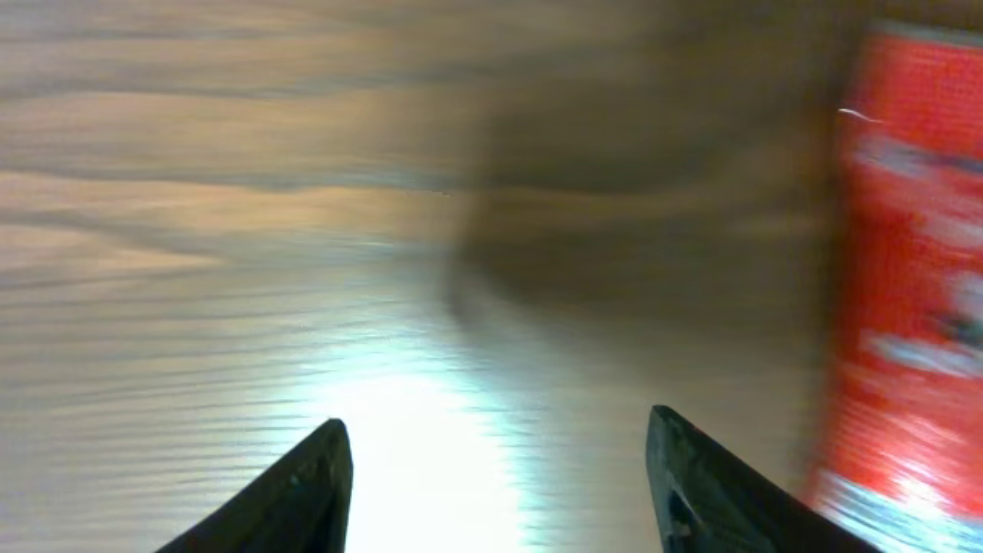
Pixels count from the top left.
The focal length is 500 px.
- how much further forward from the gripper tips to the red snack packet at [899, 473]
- 1.3 in
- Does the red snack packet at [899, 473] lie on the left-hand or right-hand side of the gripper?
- right
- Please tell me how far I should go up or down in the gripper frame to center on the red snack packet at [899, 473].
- down 1.5 in
